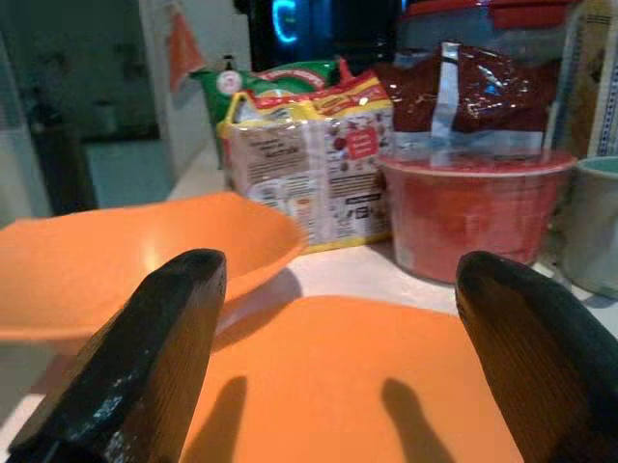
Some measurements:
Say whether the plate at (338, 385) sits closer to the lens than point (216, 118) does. Yep.
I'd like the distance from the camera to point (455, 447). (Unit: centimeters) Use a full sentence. In camera coordinates, point (455, 447) has a depth of 14.5 centimeters.
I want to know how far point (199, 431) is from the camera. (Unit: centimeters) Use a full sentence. In camera coordinates, point (199, 431) has a depth of 15.7 centimeters.
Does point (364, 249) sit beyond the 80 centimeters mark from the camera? Nope.
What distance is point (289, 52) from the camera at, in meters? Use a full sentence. Point (289, 52) lies at roughly 0.447 meters from the camera.
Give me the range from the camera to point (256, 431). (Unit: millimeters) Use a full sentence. Looking through the camera, point (256, 431) is about 156 millimeters away.
